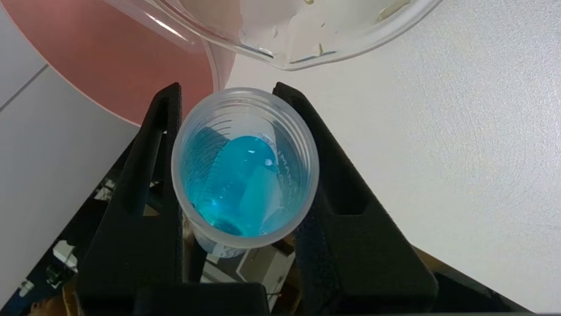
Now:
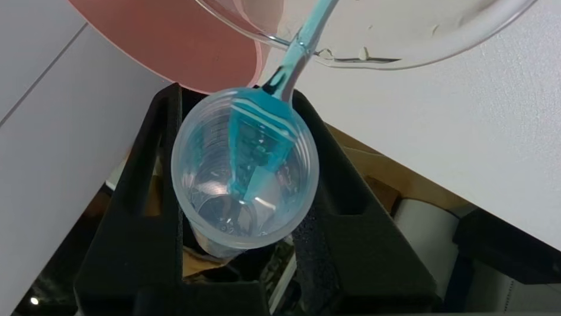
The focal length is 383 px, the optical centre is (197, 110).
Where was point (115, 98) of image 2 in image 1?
[71, 151]
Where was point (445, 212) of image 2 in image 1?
hidden
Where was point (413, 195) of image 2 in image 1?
hidden
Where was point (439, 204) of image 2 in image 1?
hidden
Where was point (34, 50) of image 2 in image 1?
out of view
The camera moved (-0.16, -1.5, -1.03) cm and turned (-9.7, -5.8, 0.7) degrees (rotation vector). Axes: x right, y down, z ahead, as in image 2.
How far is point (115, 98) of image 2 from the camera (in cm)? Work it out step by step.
Same point in image 1: (71, 151)
Lens distortion: small
With the camera's turn undone = (71, 151) rotated by (9.7, 5.8, -0.7) degrees = (113, 87)
Shift in y = 87 - 98 = -11 px
Pixels from centre = 87 - 110 = -23 px
Depth = (focal length × move down - pixels from centre × move ahead) / shift = (383 × (-1.5) - (-23) × (-1.03)) / (-11) = (-574.5 - 23.69) / (-11) = -598.19 / (-11) = 54.4 cm
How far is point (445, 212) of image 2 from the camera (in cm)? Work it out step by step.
Same point in image 1: hidden, so can't triangulate
Depth by eye ≈ 144.2 cm
